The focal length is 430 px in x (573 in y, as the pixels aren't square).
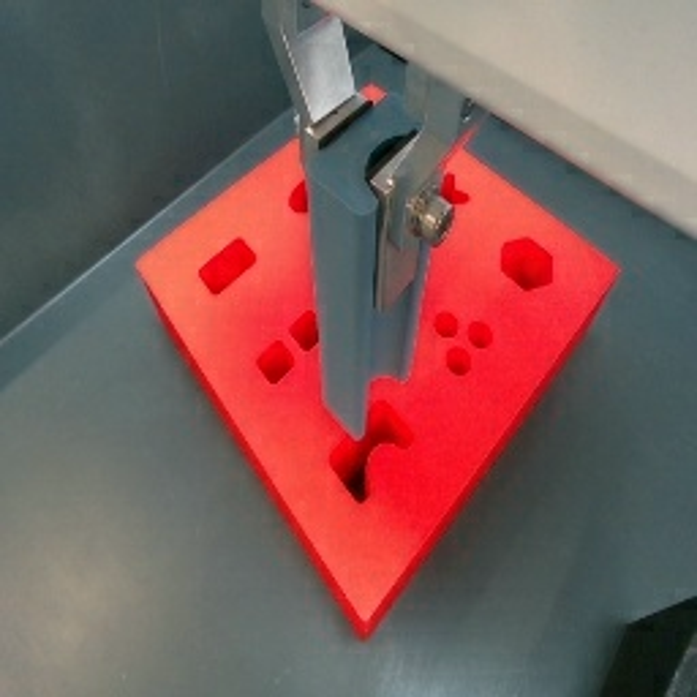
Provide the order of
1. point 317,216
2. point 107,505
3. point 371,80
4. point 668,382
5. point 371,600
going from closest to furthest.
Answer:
point 317,216 → point 371,600 → point 107,505 → point 668,382 → point 371,80

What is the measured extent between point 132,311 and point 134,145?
10.6 cm

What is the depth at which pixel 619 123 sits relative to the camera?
6.1 cm

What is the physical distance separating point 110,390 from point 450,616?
0.826 ft

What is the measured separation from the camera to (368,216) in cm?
11.4

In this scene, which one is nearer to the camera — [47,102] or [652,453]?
[652,453]

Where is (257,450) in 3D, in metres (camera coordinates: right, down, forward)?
(-0.044, 0.040, 0.224)

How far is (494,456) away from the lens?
246 millimetres

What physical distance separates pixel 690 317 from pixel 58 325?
0.480 m

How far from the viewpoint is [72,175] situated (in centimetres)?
32.4

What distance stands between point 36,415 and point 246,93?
0.893ft

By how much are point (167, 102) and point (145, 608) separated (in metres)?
0.294

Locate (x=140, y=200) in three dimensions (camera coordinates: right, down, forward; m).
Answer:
(-0.175, -0.097, 0.368)

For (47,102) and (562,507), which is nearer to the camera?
(562,507)

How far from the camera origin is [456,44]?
0.072m

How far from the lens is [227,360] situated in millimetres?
249

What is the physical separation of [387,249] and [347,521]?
117mm

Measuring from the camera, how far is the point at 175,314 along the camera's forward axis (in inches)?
10.45

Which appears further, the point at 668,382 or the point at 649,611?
the point at 668,382

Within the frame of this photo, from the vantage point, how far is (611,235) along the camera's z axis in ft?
1.146

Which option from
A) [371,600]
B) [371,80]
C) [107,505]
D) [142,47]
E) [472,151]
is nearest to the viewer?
[371,600]

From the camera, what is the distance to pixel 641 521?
0.817ft

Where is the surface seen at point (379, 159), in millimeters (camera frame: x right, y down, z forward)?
(12, -42, 126)
